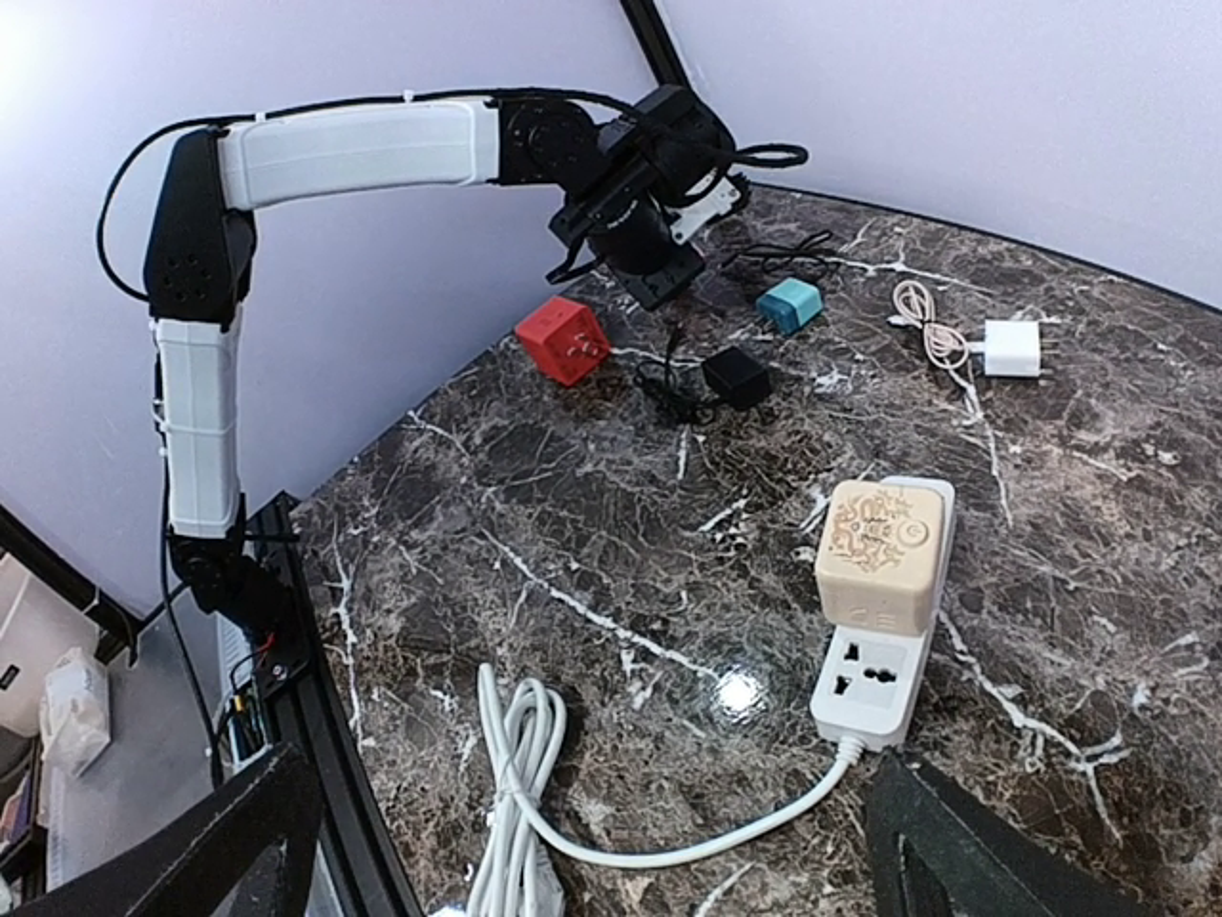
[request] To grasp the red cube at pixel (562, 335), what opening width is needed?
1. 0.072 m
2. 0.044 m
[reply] 1
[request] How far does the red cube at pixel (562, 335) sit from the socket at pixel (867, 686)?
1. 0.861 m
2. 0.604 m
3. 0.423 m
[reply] 3
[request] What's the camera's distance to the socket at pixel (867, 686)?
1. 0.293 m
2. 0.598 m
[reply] 1
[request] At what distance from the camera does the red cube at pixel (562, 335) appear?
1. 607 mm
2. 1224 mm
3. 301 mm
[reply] 1
